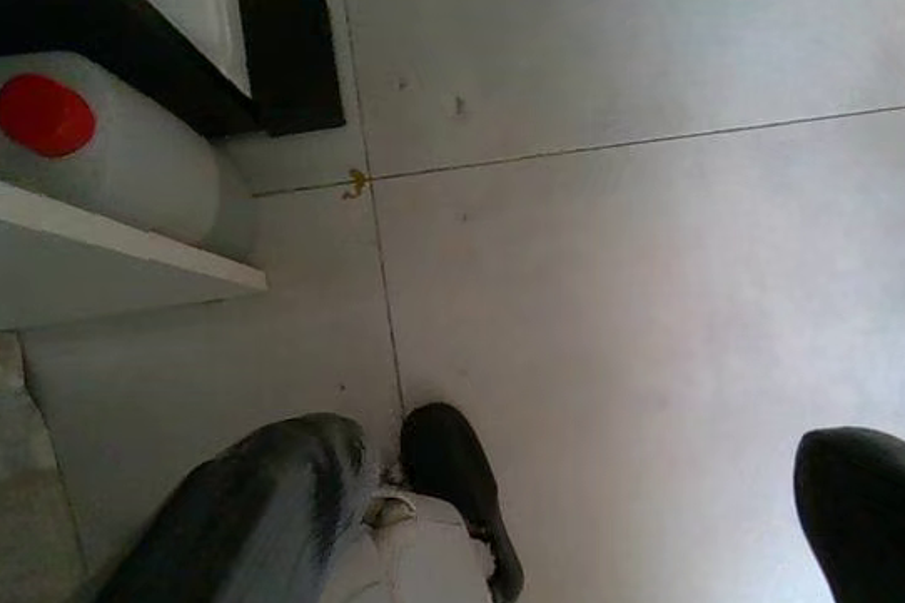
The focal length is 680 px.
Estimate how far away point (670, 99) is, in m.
0.62
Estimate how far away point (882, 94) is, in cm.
62.5
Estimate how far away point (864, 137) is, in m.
0.63
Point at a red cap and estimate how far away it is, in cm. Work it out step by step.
Pixel: (89, 132)
Edges: (29, 150), (61, 82)
Apparent span = sqrt((61 - 29)**2 + (150 - 82)**2) = 75 px
Physical span ~ 4.4 cm
Distance from the camera = focal length * physical span / apparent span = 680 * 4.4 / 75 = 39.9 cm
